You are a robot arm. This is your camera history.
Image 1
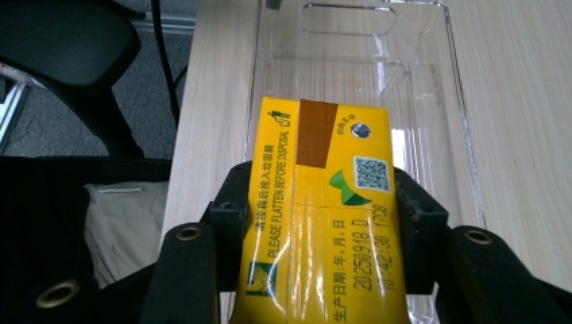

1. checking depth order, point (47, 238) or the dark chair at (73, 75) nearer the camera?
dark chair at (73, 75)
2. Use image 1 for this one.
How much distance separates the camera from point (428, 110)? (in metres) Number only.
0.299
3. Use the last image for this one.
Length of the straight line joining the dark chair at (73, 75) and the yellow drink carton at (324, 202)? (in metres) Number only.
0.274
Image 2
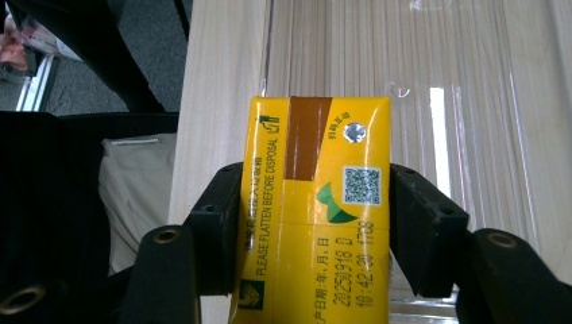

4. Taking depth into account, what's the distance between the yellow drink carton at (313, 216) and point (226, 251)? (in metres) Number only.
0.024
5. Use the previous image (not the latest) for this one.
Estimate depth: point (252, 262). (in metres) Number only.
0.073
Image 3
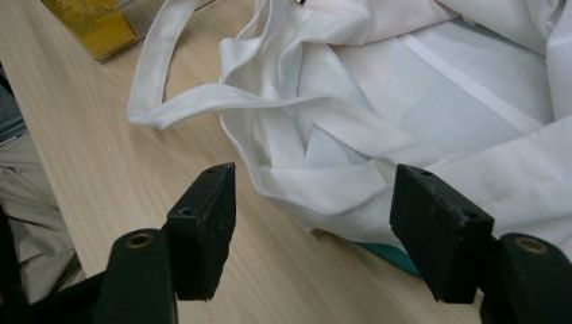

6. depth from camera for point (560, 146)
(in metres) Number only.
0.124
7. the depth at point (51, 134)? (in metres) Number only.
0.237
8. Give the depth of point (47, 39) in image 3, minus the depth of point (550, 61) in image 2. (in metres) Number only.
0.097
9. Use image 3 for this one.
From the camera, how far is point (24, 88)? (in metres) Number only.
0.267
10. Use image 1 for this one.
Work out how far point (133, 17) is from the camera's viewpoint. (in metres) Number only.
1.092
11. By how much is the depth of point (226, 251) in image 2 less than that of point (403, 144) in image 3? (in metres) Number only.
0.077
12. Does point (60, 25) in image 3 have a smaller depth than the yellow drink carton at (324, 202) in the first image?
No.
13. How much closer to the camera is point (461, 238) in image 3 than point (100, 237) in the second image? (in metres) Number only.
0.212
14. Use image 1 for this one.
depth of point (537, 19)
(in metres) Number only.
0.345
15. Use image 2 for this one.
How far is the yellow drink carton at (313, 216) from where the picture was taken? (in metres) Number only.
0.077
